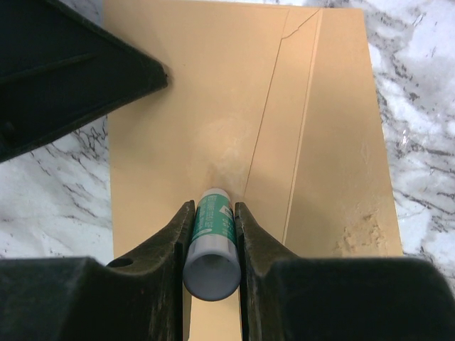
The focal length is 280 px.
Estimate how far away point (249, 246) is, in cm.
8.8
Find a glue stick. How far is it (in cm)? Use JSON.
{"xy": [212, 275], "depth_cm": 9.5}
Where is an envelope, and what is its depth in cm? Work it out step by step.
Pixel: (266, 115)
Edges: (109, 128), (380, 128)
Apparent size = 380 - 109 = 271 px
Actual size ≈ 15.1 cm
Depth = focal length · actual size / apparent size = 280 · 15.1 / 271 = 15.6 cm
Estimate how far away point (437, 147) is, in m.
0.142
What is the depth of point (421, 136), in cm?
14.2
